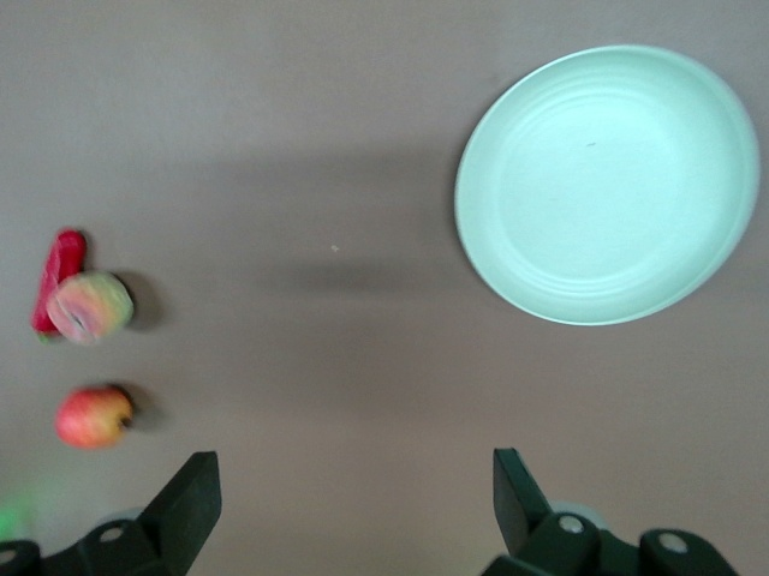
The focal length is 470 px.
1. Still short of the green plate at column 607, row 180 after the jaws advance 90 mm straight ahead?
Yep
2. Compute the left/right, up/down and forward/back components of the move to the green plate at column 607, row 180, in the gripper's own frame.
It's 19.7 cm to the right, 12.5 cm up and 23.7 cm forward.
